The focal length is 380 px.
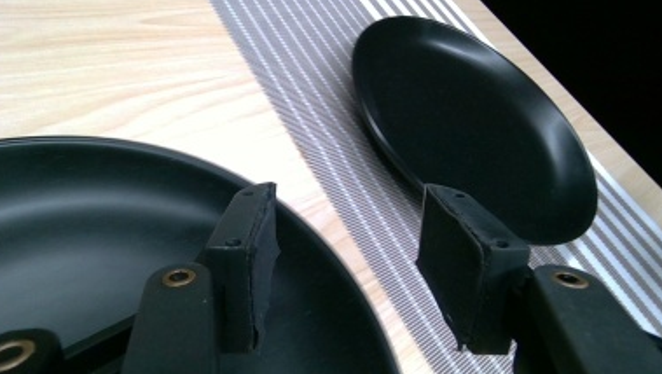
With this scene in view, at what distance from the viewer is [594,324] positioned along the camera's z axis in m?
0.06

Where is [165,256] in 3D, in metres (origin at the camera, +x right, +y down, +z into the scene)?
(-0.071, 0.029, 0.158)

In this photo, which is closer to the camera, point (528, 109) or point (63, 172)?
point (63, 172)

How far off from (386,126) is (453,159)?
0.183 feet

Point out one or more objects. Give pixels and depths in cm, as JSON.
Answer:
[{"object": "mat", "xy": [297, 81], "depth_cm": 26.5}]

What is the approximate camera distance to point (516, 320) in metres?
0.07

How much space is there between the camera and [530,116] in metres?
0.33

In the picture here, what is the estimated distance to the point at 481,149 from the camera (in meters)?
0.30

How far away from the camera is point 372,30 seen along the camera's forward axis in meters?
0.29

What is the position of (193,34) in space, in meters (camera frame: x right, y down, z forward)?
(-0.092, -0.101, 0.250)

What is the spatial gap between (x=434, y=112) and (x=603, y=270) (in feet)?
0.57

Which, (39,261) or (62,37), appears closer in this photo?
(39,261)

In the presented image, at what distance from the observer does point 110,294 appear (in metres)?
0.14

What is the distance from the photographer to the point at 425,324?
0.662ft

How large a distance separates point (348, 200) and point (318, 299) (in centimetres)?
7.4

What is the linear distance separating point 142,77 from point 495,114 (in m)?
0.27

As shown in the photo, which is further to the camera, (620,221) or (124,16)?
(620,221)

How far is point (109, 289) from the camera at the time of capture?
5.75 inches
